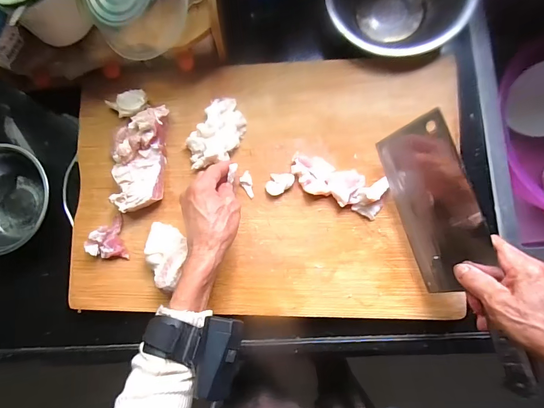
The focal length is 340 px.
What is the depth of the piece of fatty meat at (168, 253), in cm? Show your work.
Edge pixels: (175, 227), (155, 287)
Real span: about 7.9 cm
Span in the image = sqrt((175 - 155)^2 + (287 - 227)^2) = 63 px
Depth = focal length * real span / span in the image = 340 * 7.9 / 63 = 42.6 cm
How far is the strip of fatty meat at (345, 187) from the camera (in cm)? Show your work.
Edge pixels: (291, 165), (381, 200)
Real span: about 12.0 cm
Span in the image = sqrt((381 - 291)^2 + (200 - 165)^2) = 97 px
Depth = focal length * real span / span in the image = 340 * 12.0 / 97 = 42.1 cm
